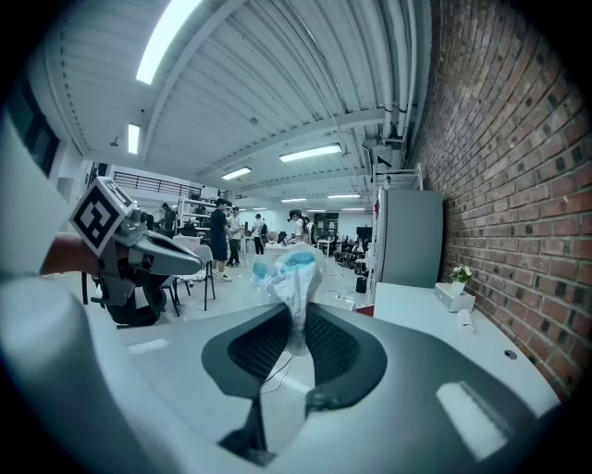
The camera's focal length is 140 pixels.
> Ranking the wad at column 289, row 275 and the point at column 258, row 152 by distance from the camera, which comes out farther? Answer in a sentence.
Measured from the camera, the farther of the wad at column 289, row 275 and the point at column 258, row 152 is the point at column 258, row 152.
